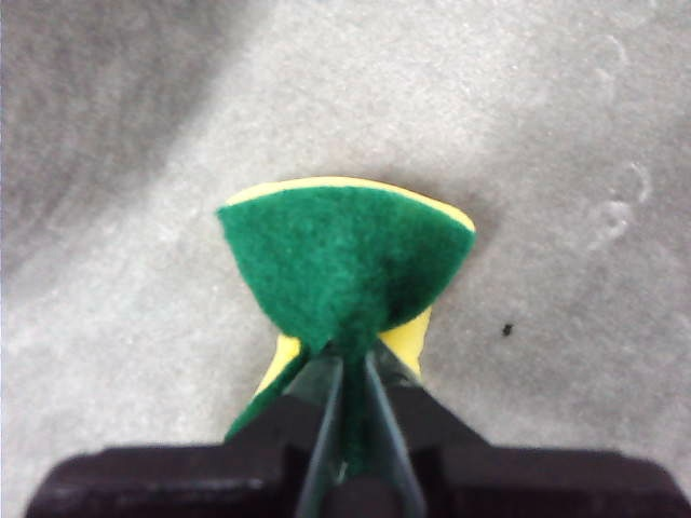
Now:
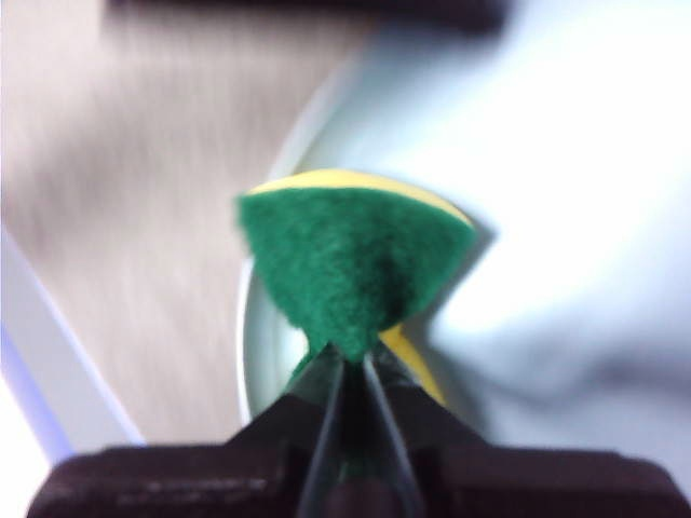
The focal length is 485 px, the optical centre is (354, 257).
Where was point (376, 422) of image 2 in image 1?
on the gripper
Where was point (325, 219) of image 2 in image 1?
moved
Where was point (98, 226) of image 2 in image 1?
out of view
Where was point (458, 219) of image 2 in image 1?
moved
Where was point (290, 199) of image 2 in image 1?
moved
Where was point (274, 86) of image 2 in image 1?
out of view
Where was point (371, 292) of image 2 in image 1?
moved
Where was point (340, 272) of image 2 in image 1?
moved
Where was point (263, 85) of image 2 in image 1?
out of view
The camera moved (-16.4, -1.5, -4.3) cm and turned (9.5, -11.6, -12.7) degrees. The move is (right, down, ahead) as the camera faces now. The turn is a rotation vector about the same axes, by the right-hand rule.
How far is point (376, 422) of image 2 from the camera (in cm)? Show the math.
In image 1: it moves with the camera, so can't triangulate
Depth by eye: about 9.7 cm
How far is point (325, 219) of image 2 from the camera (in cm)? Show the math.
In image 1: it moved, so can't triangulate
Depth by eye: about 14.6 cm
